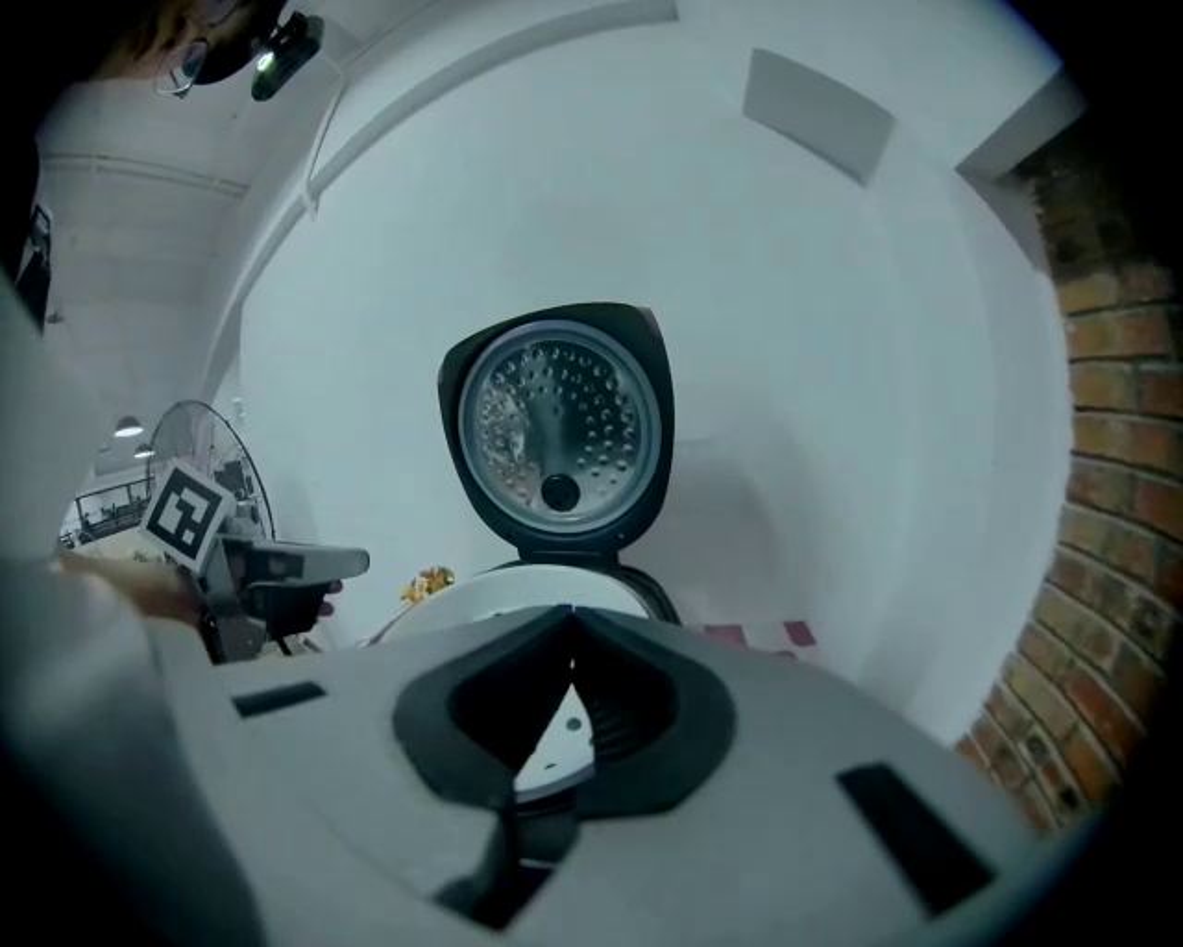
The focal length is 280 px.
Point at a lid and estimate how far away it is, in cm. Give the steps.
Pixel: (557, 402)
Endpoints: (542, 313), (583, 554)
Apparent size = sqrt((583 - 542)^2 + (554 - 313)^2) = 244 px
Actual size ≈ 26.4 cm
Depth = focal length * actual size / apparent size = 280 * 26.4 / 244 = 30.3 cm
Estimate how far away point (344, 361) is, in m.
0.554
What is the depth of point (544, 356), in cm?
27.4
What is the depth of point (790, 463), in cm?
33.8
